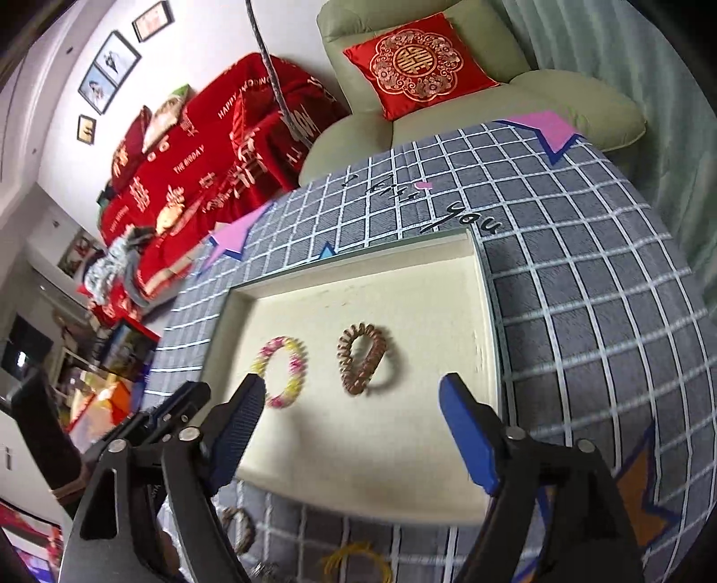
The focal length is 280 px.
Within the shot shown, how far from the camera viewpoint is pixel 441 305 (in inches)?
8.56

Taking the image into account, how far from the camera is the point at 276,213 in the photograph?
46.1cm

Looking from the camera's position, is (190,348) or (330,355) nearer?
(330,355)

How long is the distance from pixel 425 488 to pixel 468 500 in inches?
1.23

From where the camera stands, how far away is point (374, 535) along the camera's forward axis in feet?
0.476

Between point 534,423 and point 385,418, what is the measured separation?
0.107 metres

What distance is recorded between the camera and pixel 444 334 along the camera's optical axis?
20.3cm

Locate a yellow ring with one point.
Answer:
(356, 563)

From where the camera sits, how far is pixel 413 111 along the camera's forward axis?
2.303ft

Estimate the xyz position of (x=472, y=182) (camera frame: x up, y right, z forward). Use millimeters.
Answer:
(144, 141, 273)

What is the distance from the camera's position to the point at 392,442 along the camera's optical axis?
17.8 cm

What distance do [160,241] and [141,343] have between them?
103.1 cm

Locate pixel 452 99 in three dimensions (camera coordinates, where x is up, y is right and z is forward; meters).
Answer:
(0.639, 0.313, 0.632)

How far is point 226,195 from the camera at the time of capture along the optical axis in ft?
3.226

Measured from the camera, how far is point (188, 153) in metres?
1.295

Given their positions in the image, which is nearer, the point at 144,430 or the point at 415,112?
the point at 144,430

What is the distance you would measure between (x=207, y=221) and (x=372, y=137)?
0.784 meters

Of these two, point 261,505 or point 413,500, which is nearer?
point 413,500
